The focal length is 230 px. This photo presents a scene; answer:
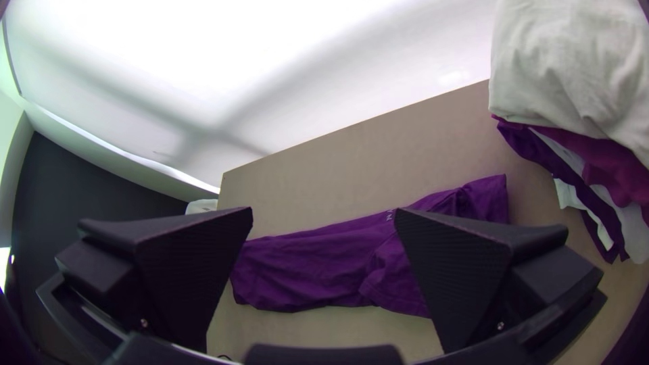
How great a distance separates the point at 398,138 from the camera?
16.44 inches

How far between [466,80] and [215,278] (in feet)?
1.721

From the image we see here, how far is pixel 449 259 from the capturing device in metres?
0.062

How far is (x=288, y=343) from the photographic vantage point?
1.247 ft

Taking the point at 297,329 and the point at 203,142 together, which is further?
the point at 203,142

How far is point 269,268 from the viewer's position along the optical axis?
1.533ft

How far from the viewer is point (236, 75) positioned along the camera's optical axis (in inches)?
18.76

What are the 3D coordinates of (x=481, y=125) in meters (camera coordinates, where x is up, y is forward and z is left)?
(0.048, 0.317, -0.255)

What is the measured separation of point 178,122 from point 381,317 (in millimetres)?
753

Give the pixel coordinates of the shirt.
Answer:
(318, 270)

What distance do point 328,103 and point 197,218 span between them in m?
0.509

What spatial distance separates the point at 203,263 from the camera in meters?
0.064

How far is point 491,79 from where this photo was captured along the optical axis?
17.9 centimetres

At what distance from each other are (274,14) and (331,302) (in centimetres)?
52.4

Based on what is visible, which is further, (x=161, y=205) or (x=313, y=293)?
(x=161, y=205)

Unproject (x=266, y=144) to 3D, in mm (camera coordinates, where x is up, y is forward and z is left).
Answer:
(35, 752, 195)

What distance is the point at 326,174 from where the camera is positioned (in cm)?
49.9

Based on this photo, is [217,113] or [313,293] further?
[217,113]
